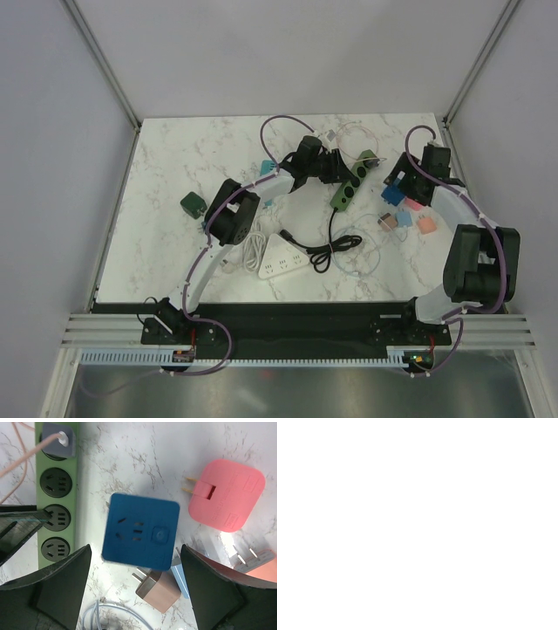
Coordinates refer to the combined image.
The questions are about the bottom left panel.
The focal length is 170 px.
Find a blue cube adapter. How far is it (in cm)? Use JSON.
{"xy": [140, 532], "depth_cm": 13.7}
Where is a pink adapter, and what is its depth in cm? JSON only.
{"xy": [227, 495], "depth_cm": 16.3}
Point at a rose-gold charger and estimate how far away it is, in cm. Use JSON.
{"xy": [158, 588], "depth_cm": 20.0}
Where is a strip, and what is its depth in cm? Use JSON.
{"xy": [56, 487], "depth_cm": 20.8}
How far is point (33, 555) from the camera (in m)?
0.31
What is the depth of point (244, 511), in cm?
16.2
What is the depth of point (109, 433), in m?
0.21
